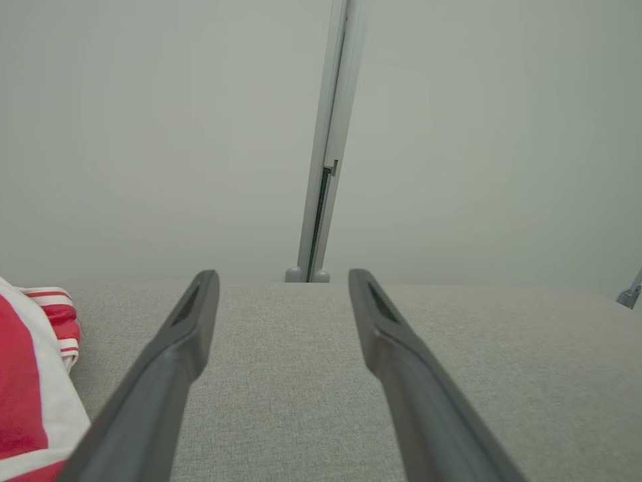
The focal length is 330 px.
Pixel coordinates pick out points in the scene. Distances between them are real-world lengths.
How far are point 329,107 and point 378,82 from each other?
10.6cm

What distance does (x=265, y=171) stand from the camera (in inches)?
26.85

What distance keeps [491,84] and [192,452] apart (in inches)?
32.54

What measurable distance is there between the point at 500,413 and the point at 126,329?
0.353 m

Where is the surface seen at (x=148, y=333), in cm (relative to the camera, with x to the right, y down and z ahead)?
(-17.0, 9.1, 30.0)

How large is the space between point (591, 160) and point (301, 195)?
28.81 inches

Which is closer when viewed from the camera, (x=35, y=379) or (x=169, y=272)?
(x=35, y=379)

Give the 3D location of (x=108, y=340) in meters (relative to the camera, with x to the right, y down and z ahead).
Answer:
(-0.200, 0.094, 0.283)

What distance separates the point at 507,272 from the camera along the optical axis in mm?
927

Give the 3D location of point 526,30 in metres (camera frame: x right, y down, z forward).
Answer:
(0.419, -0.430, 0.693)

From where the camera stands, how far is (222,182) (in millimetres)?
665

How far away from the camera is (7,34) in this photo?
1.566ft

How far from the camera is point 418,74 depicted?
0.676 meters

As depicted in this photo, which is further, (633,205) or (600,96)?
(633,205)

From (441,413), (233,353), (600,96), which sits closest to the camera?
(441,413)

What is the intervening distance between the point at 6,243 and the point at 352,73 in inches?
30.49

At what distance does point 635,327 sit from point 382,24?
0.671 m

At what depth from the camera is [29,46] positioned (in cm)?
49.3

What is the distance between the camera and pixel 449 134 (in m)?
0.737

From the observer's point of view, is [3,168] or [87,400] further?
[3,168]

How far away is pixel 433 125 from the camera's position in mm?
722

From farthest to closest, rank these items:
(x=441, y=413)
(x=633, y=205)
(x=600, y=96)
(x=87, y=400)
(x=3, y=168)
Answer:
(x=633, y=205), (x=600, y=96), (x=3, y=168), (x=87, y=400), (x=441, y=413)

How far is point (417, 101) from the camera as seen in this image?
27.38 inches
